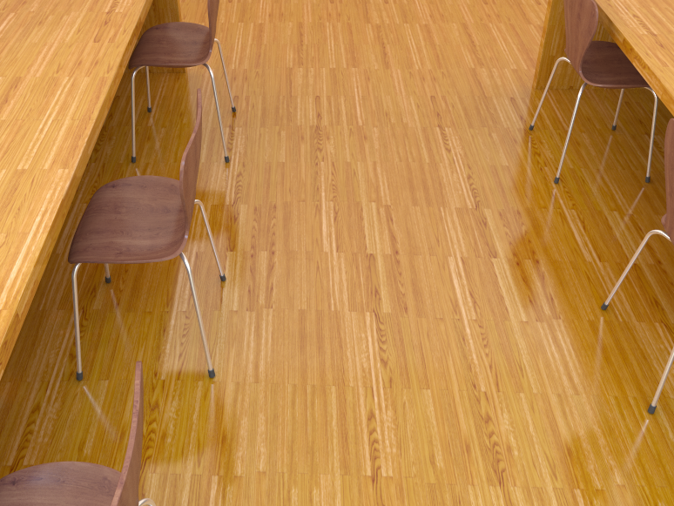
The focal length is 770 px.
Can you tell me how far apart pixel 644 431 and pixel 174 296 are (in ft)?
4.64

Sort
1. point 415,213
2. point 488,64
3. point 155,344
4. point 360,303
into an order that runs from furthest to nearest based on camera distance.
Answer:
1. point 488,64
2. point 415,213
3. point 360,303
4. point 155,344

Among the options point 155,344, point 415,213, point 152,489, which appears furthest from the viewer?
point 415,213

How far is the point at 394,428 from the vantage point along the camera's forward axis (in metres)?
2.03

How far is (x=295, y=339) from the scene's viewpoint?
228 centimetres

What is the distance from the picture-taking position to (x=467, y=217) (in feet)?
9.08

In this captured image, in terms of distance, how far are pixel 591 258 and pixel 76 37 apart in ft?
6.01

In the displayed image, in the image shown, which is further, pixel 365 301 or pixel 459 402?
pixel 365 301

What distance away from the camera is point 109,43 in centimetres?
243

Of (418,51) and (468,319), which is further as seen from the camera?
(418,51)

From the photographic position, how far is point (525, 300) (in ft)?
7.95

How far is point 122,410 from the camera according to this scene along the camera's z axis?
6.76 ft

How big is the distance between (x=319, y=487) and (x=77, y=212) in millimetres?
1420

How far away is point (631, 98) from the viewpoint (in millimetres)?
3514

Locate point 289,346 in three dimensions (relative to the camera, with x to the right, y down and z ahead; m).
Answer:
(-0.14, 0.27, 2.25)

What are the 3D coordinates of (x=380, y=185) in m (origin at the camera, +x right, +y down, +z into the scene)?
(0.16, -0.26, 2.92)

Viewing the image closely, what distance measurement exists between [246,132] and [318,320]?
1165mm

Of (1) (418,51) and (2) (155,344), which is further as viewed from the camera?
(1) (418,51)

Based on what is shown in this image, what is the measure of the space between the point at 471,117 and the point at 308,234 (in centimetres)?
110

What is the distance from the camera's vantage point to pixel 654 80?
2347mm

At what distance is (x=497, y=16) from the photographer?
168 inches

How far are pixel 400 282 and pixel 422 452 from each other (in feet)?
2.16

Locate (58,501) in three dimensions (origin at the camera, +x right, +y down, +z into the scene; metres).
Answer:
(-0.50, 0.45, 1.42)
